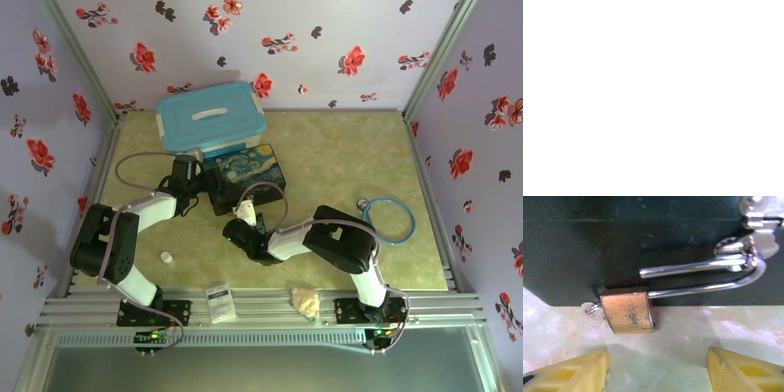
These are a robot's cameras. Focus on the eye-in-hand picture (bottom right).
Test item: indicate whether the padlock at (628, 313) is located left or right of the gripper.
For the padlock at (628, 313), it's left.
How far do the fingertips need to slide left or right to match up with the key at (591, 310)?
Approximately 45 mm to the left.
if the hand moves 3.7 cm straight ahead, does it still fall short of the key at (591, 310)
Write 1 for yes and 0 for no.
0
